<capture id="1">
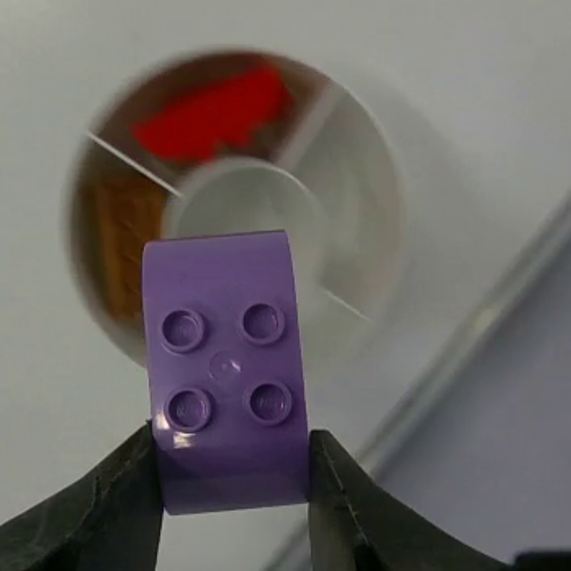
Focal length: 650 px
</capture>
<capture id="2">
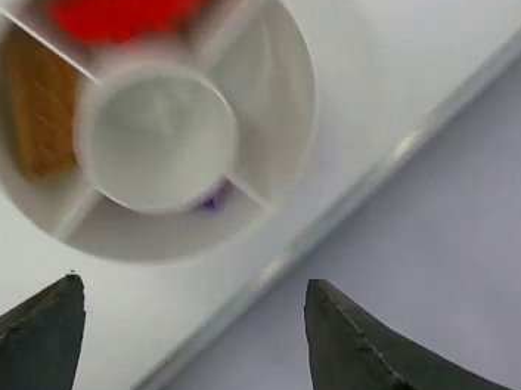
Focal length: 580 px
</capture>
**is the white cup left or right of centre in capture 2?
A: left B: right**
A

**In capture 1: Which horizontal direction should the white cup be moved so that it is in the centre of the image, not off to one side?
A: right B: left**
B

